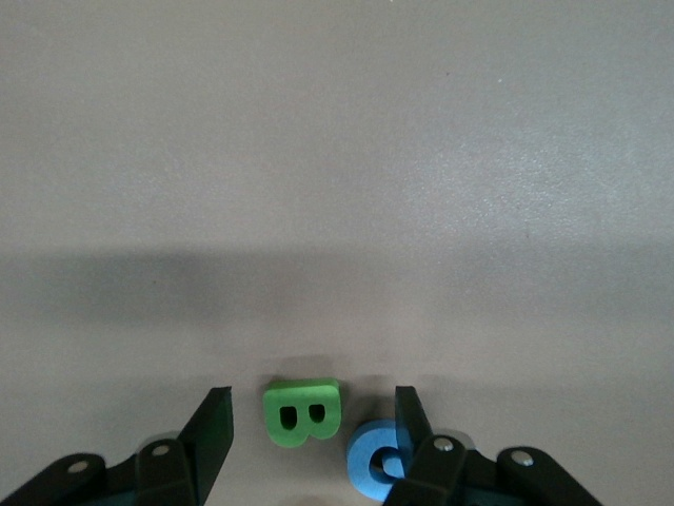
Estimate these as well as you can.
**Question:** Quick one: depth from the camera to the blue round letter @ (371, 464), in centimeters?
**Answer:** It's about 17 cm away.

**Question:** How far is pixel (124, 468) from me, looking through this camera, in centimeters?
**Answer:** It's roughly 11 cm from the lens.

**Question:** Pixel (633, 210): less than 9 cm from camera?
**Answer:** No.

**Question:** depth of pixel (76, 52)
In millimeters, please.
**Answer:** Somewhere near 171 mm.

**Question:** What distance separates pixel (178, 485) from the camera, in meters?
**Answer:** 0.09 m, roughly.

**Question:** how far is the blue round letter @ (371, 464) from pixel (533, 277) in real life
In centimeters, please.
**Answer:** They're about 10 cm apart.

